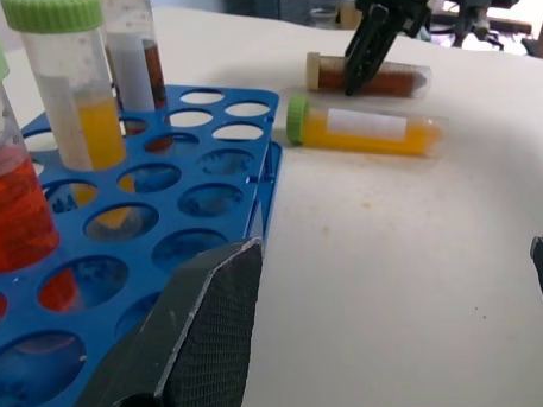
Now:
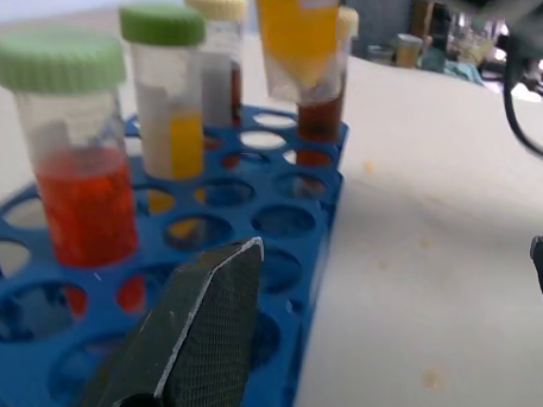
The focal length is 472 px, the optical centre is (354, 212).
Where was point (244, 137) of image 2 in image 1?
[171, 118]
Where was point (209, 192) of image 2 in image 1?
[134, 179]
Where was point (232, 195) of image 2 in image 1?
[158, 179]
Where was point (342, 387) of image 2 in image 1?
[287, 354]
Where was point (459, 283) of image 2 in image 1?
[400, 239]
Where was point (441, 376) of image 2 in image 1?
[383, 332]
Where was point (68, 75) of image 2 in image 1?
out of view
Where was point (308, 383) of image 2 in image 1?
[253, 355]
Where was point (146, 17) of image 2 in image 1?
[31, 2]
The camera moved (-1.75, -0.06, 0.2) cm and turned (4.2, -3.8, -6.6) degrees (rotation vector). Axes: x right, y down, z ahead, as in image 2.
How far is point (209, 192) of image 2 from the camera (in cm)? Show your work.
Same point in image 1: (134, 179)
Lens distortion: small
Without the rotation = (134, 179) rotated by (-4.2, 3.8, 6.6) degrees = (175, 192)
Parallax in x = 175 − 209 = -34 px
Pixels from centre = 175 − 354 = -179 px
Depth = (focal length × move right − pixels from centre × move ahead) ÷ parallax = (472 × (-1.75) − (-179) × 0.2) ÷ (-34) = (-826 − (-35.8)) ÷ (-34) = -790.2 ÷ (-34) = 23.2 cm
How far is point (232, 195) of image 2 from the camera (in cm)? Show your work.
Same point in image 1: (158, 179)
Lens distortion: small
Without the rotation = (158, 179) rotated by (-4.2, 3.8, 6.6) degrees = (197, 194)
Parallax in x = 197 − 232 = -35 px
Pixels from centre = 197 − 354 = -157 px
Depth = (focal length × move right − pixels from centre × move ahead) ÷ parallax = (472 × (-1.75) − (-157) × 0.2) ÷ (-35) = (-826 − (-31.4)) ÷ (-35) = -794.6 ÷ (-35) = 22.7 cm
